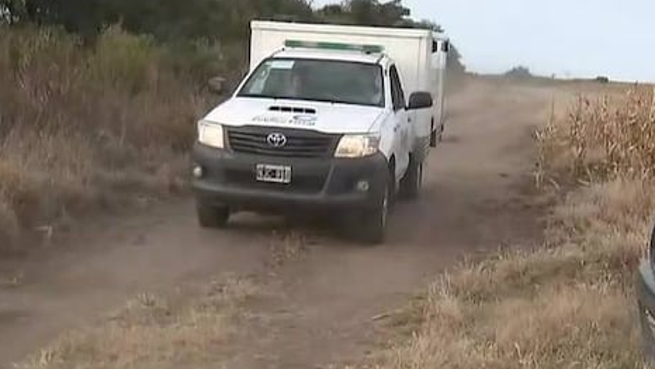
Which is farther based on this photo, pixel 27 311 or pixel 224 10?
pixel 224 10

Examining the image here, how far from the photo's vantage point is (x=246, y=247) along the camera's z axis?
9.92m

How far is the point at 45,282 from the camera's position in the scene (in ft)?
26.5

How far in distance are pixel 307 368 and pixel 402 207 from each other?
7007 mm

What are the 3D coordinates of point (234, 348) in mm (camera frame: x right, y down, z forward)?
(-547, 957, 6651)

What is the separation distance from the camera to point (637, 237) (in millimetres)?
9037

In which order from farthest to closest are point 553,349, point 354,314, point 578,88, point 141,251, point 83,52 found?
point 83,52, point 578,88, point 141,251, point 354,314, point 553,349

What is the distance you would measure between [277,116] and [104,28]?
10545 millimetres

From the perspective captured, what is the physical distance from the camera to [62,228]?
989 centimetres

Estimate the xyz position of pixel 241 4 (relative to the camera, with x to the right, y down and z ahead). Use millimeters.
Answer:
(-1917, -3974, 25071)

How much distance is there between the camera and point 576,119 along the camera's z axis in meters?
15.4

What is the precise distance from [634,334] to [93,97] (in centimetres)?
1009

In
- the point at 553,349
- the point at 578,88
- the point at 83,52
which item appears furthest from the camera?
the point at 83,52

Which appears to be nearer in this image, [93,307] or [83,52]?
[93,307]

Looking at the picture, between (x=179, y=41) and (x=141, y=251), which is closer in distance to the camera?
(x=141, y=251)

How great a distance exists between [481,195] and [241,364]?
912cm

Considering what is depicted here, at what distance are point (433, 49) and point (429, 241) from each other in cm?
494

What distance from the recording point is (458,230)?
11659 millimetres

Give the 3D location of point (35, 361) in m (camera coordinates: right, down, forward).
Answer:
(-1.56, 0.95, 6.08)

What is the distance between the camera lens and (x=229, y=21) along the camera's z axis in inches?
938

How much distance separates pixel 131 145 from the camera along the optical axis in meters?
14.4

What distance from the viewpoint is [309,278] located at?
8.85 meters

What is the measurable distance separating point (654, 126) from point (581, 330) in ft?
16.4
